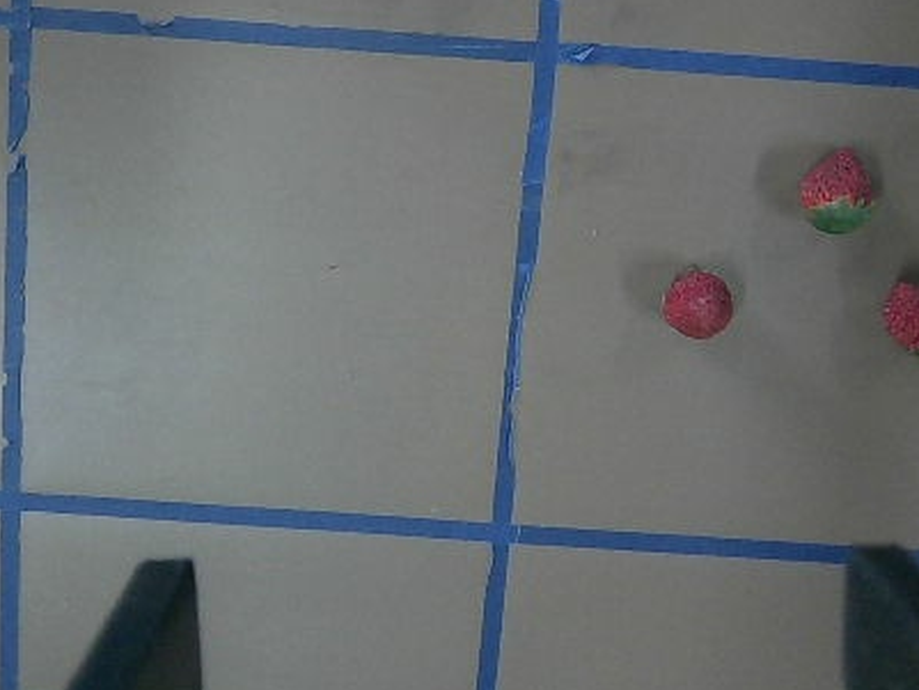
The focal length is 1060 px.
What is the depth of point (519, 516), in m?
0.53
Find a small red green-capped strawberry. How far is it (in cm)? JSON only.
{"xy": [835, 189], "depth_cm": 47.7}
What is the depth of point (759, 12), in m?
0.49
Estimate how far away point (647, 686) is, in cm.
54.1
